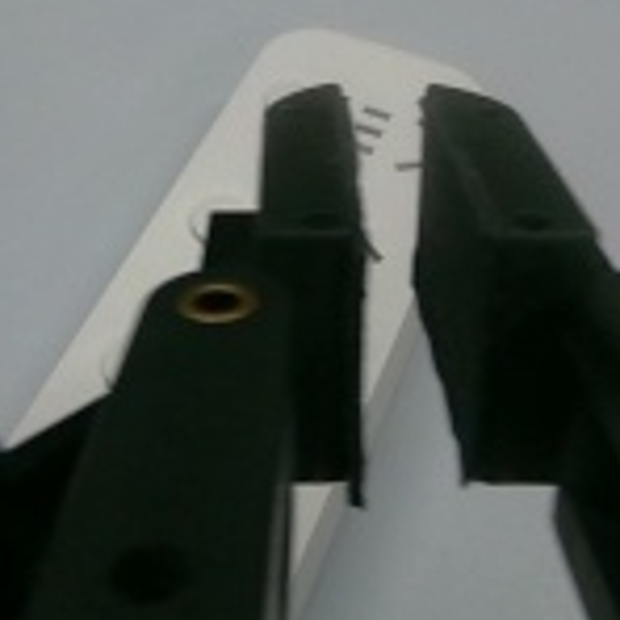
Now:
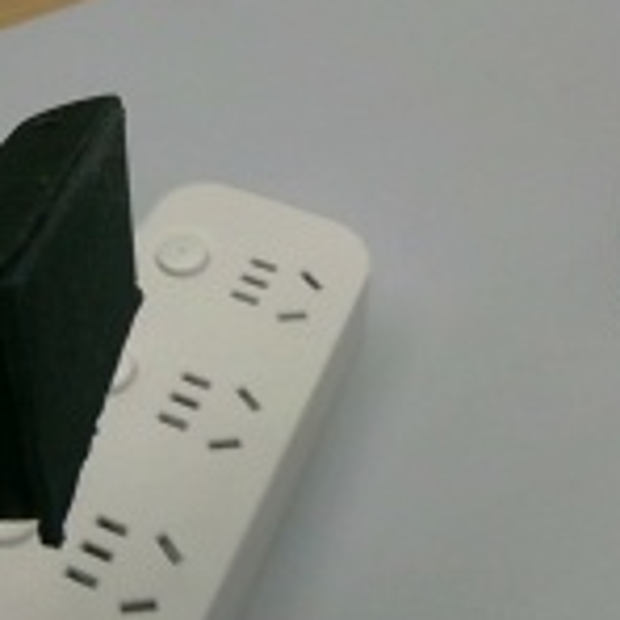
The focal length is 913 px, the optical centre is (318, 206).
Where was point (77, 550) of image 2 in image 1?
hidden
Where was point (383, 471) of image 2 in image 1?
hidden
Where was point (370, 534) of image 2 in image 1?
hidden
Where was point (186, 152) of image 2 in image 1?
out of view
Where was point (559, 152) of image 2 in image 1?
out of view
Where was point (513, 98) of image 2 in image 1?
out of view
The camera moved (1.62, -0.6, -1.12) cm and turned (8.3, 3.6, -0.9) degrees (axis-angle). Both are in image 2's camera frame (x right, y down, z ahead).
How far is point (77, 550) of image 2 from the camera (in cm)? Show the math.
Match in image 1: hidden, so can't triangulate
Depth ~ 19.8 cm
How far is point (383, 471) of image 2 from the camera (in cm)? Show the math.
Match in image 1: hidden, so can't triangulate
Depth ~ 25.2 cm
